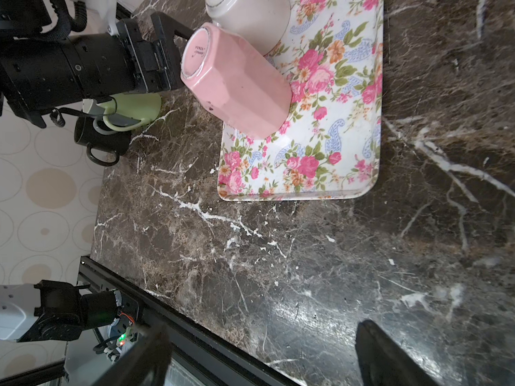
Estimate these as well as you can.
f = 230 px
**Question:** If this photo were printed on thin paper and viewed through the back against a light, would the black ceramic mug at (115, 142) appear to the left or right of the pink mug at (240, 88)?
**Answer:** right

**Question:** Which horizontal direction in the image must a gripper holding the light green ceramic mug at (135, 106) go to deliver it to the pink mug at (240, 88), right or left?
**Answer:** right

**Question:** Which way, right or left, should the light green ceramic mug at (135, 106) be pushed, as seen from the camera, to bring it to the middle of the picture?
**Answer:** right

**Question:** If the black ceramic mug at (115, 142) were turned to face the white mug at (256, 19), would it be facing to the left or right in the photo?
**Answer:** right

